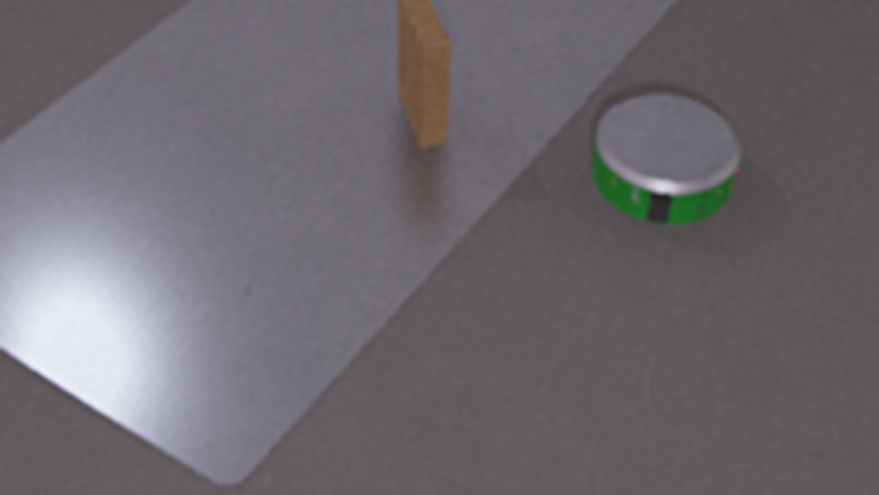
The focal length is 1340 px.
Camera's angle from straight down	43°
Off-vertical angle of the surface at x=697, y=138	90°
